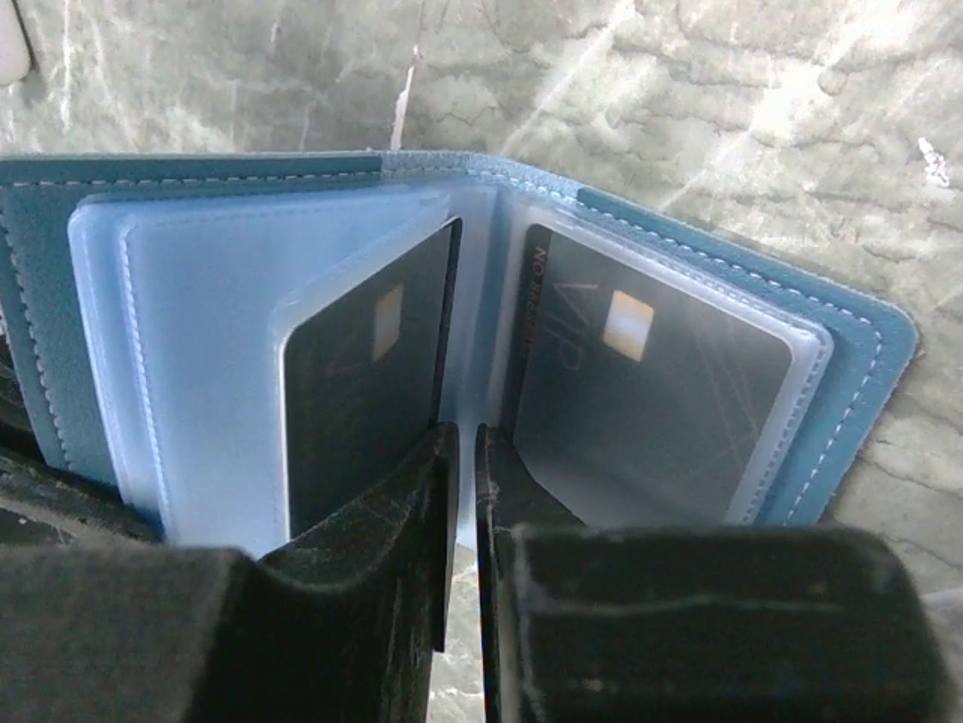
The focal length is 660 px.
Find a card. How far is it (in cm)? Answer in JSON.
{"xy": [656, 368], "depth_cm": 11.2}
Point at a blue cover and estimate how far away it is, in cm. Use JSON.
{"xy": [32, 192], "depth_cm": 8.8}
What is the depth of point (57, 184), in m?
0.089
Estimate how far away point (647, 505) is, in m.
0.124
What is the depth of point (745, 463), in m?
0.107
